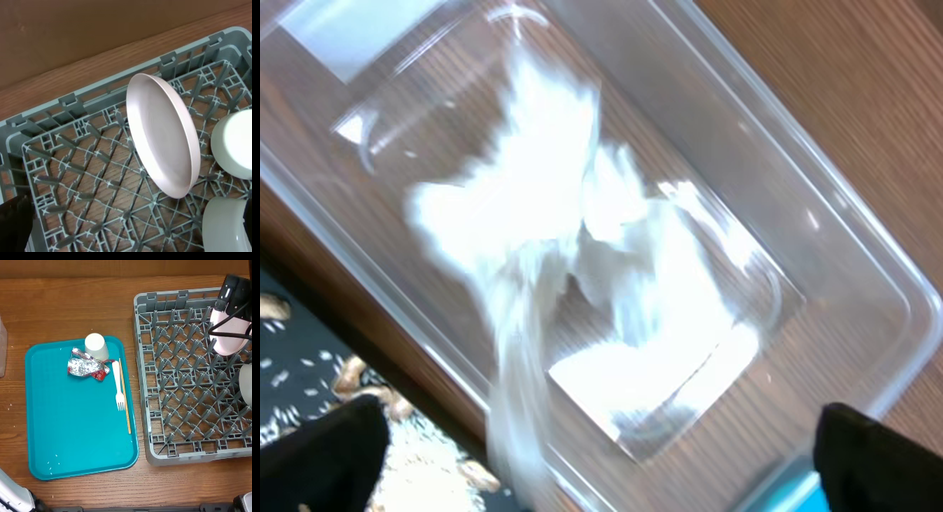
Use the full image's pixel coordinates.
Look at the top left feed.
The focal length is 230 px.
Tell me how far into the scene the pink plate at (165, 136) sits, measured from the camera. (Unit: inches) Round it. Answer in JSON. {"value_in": 15}
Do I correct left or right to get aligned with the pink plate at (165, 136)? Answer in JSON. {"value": "right"}
